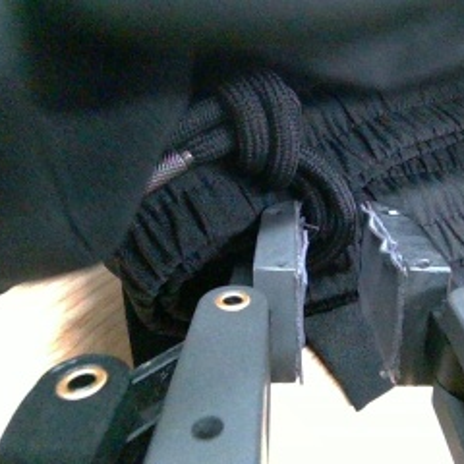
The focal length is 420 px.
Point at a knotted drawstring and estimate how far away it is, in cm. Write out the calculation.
Position in the image: (242, 122)
Edges: (184, 118), (355, 201)
Size in pixels = sqrt((355 - 184)^2 + (201 - 118)^2) = 190 px
Real size ≈ 5.0 cm
Depth = focal length * real size / size in pixels = 420 * 5.0 / 190 = 11.1 cm
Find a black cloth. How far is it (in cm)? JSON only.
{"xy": [453, 149], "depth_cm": 13.8}
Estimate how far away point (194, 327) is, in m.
0.067
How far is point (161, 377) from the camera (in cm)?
6.5
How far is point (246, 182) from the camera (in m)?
0.104
